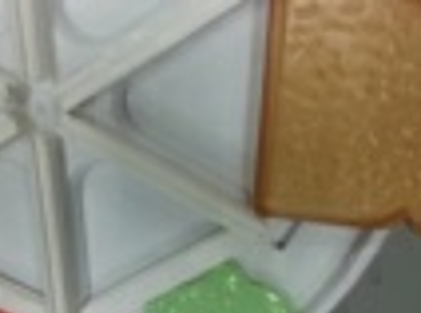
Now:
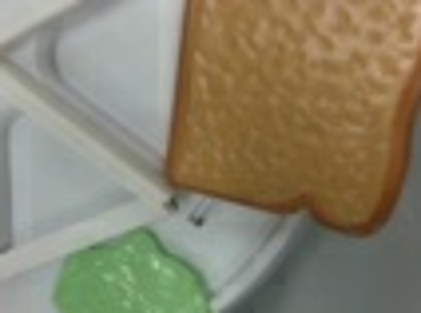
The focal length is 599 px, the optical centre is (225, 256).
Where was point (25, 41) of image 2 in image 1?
[103, 95]
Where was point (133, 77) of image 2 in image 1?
[208, 115]
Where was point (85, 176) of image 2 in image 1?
[165, 217]
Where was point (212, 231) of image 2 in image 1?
[295, 252]
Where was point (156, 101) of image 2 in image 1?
[234, 135]
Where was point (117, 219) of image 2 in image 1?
[203, 255]
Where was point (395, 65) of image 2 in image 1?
out of view
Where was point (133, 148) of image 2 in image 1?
[215, 184]
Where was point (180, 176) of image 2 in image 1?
[273, 203]
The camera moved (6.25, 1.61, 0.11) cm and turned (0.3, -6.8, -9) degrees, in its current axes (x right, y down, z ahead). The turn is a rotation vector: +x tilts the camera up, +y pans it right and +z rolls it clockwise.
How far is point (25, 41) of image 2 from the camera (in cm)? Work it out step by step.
Same point in image 1: (103, 95)
Lens distortion: small
Corrected for the turn = (103, 95) rotated by (-0.3, 6.8, 9) degrees = (201, 89)
Disparity in x = 201 - 25 = 176 px
Pixels from centre = 201 - 225 = -24 px
Depth = (focal length * move right - pixels from centre * move ahead) / disparity = (599 * 6.25 - (-24) * 0.11) / 176 = (3743.75 - (-2.64)) / 176 = 3746.39 / 176 = 21.3 cm
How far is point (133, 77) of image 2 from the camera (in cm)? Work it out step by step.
Same point in image 1: (208, 115)
Lens distortion: small
Corrected for the turn = (208, 115) rotated by (-0.3, 6.8, 9) degrees = (301, 122)
Disparity in x = 301 - 133 = 168 px
Pixels from centre = 301 - 225 = 76 px
Depth = (focal length * move right - pixels from centre * move ahead) / disparity = (599 * 6.25 - 76 * 0.11) / 168 = (3743.75 - 8.36) / 168 = 3735.39 / 168 = 22.2 cm
